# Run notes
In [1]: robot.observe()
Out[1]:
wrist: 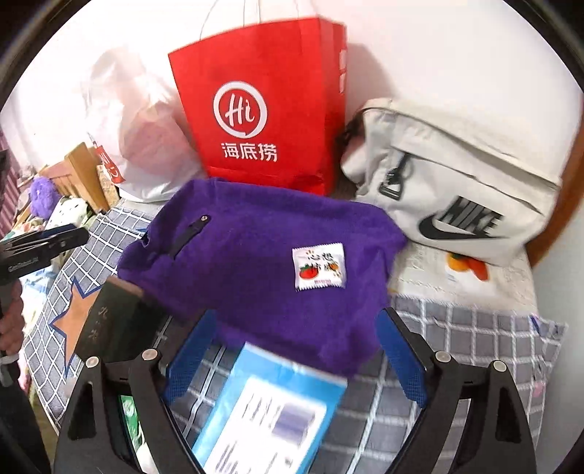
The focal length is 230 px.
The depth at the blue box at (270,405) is 13.6 centimeters.
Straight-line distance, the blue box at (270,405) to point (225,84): 34.5 centimeters.
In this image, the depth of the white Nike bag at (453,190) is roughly 21.4 centimeters.
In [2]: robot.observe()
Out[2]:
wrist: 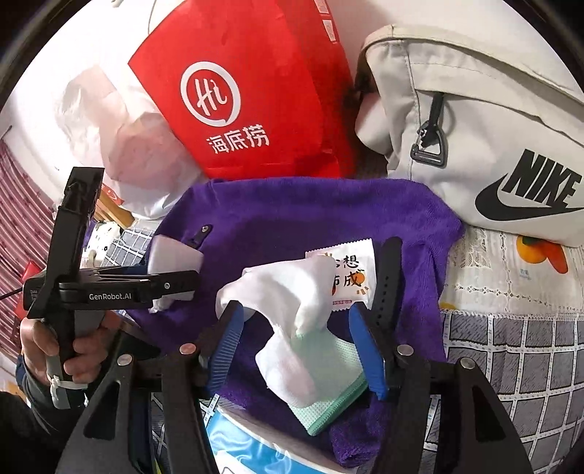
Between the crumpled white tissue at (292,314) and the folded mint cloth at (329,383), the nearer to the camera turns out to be the folded mint cloth.
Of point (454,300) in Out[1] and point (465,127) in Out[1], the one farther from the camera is point (454,300) in Out[1].
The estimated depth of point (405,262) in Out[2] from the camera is 15.9 centimeters.
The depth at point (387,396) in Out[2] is 6.1 centimeters.
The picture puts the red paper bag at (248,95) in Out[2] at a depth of 17.5 centimeters.
